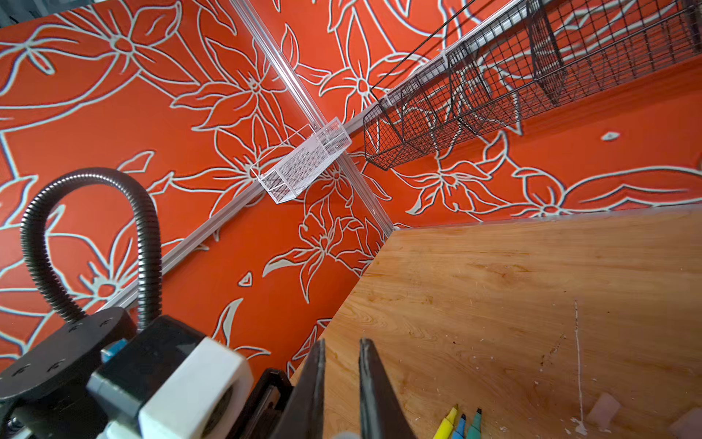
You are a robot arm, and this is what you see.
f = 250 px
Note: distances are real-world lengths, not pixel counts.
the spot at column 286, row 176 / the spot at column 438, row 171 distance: 418 millimetres
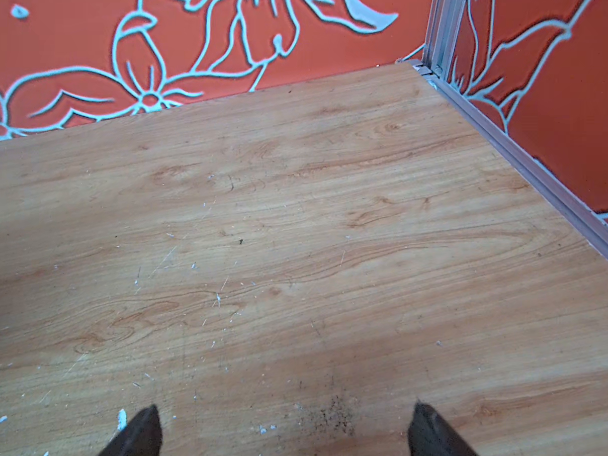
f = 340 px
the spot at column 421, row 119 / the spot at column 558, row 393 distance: 306 millimetres
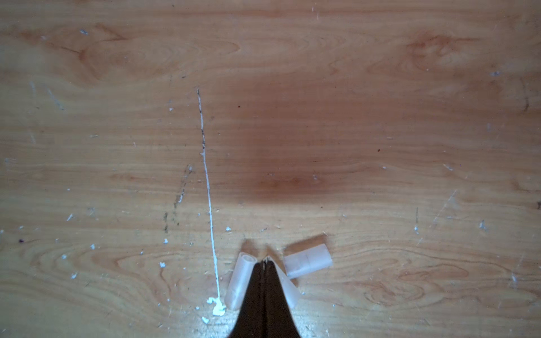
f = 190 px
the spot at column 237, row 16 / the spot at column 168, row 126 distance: 114 millimetres
